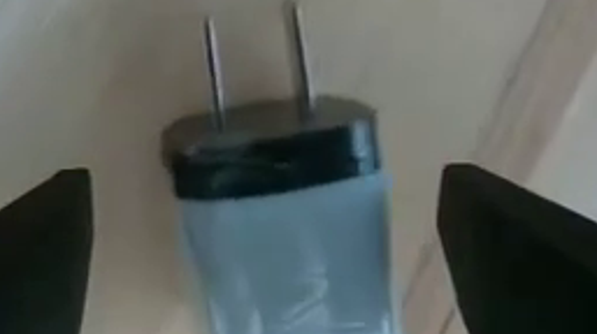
Input: Find the distance between pixel <324, 70> and the camera. Answer in cm. A rough figure will do. Leave out the unit.
Output: 12
Input: Using depth, how far is pixel <161, 291> from pixel <551, 38> in cm? A rough figure will do. Leave out the unit.
Output: 8
Input: ok so pixel <533, 156> and pixel <375, 207>, which one is further away from the camera in this shot
Output: pixel <533, 156>
Input: Distance from pixel <289, 251> to pixel <324, 70> in cm? A rough figure will do. Leave out the unit.
Output: 4
Input: Pick the nearer of pixel <289, 251> and pixel <161, 291>.
Output: pixel <289, 251>
Input: How far does pixel <551, 38> lie from the point of view of this shot in cm? A rough figure will do. Leave out the unit.
Output: 13
Input: How far from the camera would you say pixel <521, 112> is in cm? A rough figure will do. Leave out the unit.
Output: 13
Input: Q: distance between pixel <521, 112> and pixel <375, 207> in cm? A rough figure will do. Leave out the unit.
Output: 5
